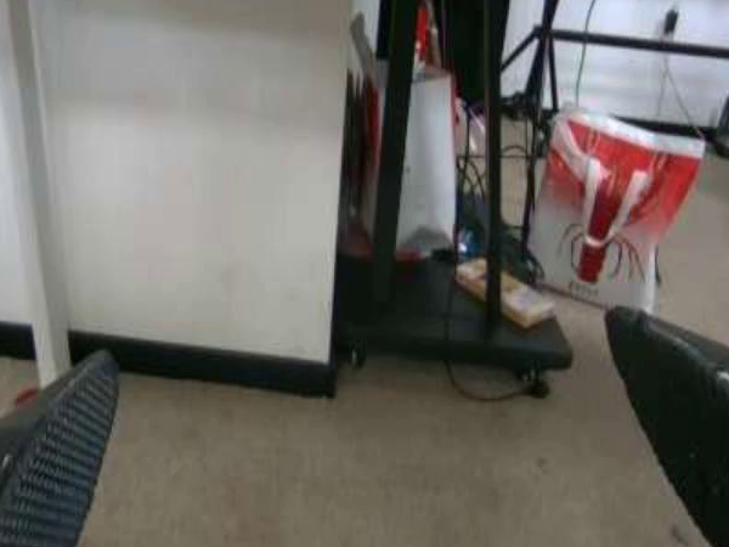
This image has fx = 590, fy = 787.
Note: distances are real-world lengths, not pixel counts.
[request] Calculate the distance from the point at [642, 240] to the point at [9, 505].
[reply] 1.392 meters
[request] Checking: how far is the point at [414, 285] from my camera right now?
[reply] 1.159 meters
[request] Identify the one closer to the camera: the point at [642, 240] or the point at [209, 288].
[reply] the point at [209, 288]
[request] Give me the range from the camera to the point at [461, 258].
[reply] 1.260 meters
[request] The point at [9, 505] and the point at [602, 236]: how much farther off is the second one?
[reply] 1.255 meters
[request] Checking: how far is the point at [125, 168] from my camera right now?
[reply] 0.856 meters
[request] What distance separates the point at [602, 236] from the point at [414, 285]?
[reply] 0.454 meters
